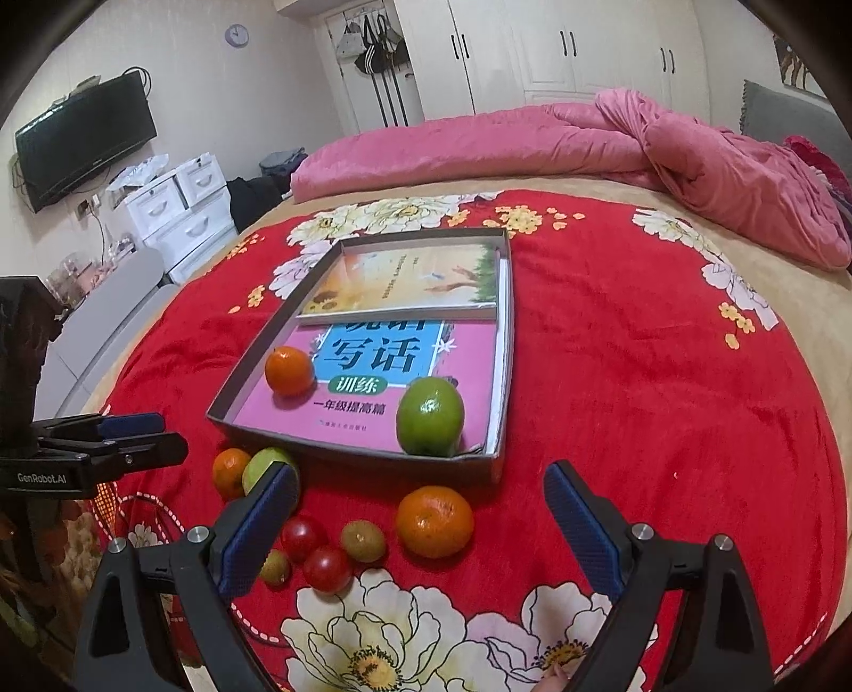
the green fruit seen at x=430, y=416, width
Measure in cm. 3.8
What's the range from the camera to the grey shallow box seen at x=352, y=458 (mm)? 185
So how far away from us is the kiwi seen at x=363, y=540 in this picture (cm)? 16.0
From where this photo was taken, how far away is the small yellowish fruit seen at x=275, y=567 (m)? 0.158
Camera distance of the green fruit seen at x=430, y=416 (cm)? 17.5
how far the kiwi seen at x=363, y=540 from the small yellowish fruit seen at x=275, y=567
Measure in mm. 64
